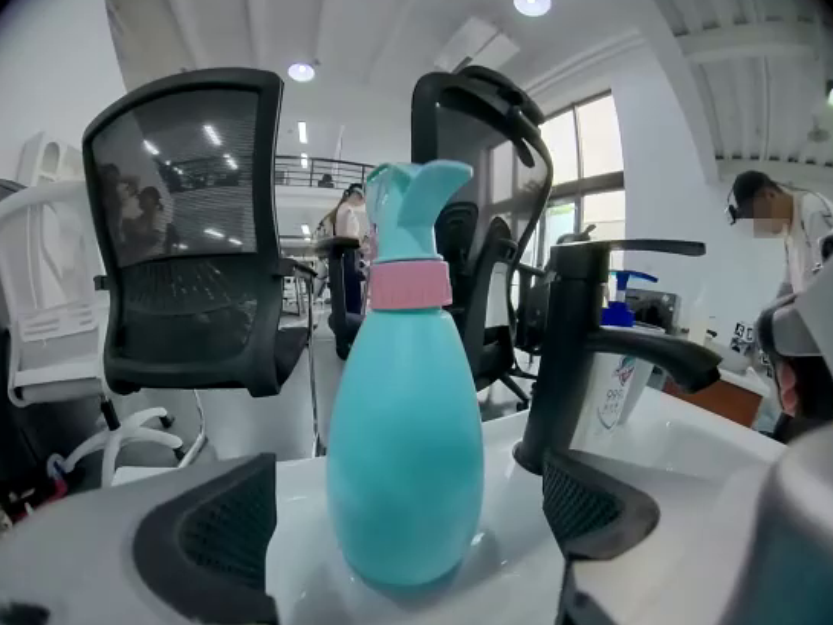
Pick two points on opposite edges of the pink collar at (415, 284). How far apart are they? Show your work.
Physical size ~ 2.6 cm
Edges: (371, 286), (449, 283)
Size in the image = sqrt((449 - 371)**2 + (286 - 283)**2) = 78 px
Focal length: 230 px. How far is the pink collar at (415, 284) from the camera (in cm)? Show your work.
Distance = focal length * physical size / size in the image = 230 * 2.6 / 78 = 7.7 cm
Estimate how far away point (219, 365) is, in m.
0.366
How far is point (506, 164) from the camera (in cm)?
47.0
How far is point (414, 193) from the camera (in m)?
0.048
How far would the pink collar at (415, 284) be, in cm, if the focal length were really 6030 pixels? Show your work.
Distance = focal length * physical size / size in the image = 6030 * 2.6 / 78 = 201.0 cm
